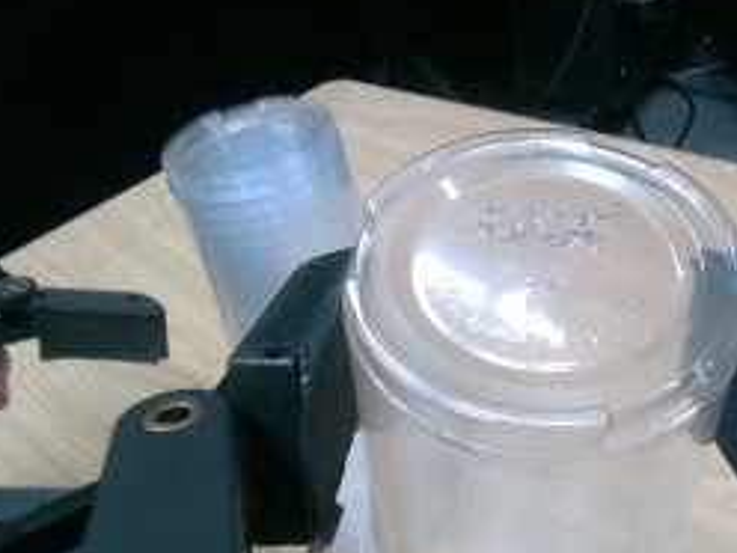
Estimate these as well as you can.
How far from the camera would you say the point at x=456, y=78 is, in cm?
162.1 centimetres
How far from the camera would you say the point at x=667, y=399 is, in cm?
6.6 centimetres
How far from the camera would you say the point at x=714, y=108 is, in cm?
168.6 centimetres
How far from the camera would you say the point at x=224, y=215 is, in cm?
18.3 centimetres
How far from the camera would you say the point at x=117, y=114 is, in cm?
106.3 centimetres
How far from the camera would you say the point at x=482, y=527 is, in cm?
7.9 centimetres
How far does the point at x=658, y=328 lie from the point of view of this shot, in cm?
7.1 centimetres
